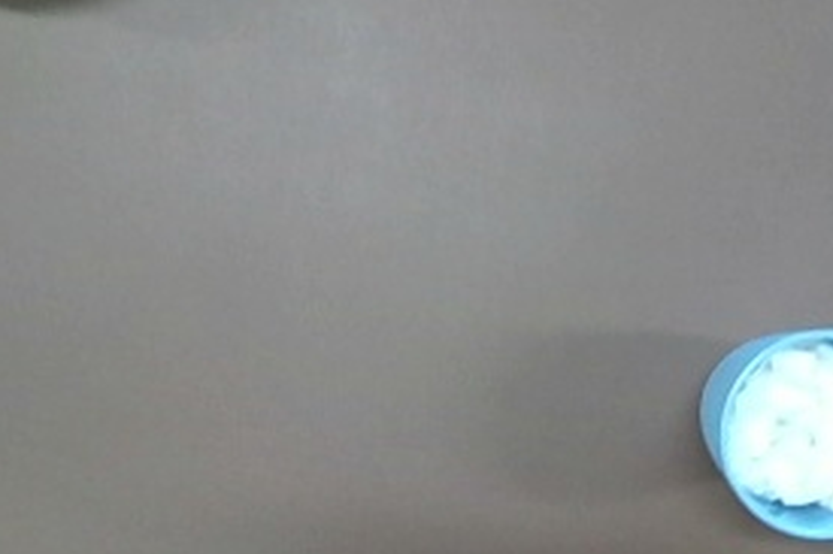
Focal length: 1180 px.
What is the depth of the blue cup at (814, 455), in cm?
51.0
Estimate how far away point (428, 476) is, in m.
0.55
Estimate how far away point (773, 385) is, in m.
0.50
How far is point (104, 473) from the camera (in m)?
0.54
